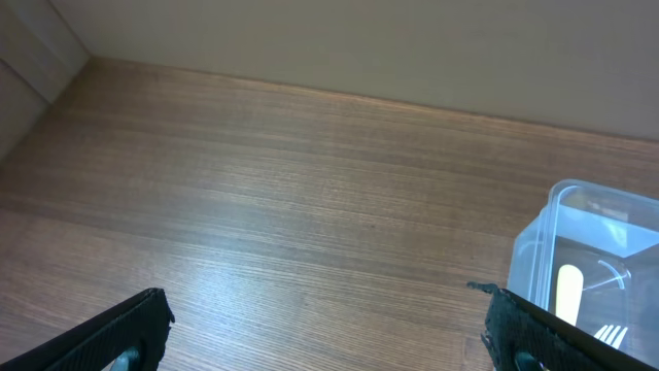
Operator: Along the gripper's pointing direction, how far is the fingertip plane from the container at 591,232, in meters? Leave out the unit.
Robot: 0.204
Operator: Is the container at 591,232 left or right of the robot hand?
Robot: right
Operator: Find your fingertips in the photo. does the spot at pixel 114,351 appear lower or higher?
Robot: lower
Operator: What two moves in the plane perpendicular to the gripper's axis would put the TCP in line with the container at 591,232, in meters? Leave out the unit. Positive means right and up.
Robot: (0.259, -0.113)
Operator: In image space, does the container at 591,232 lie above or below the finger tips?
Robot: above
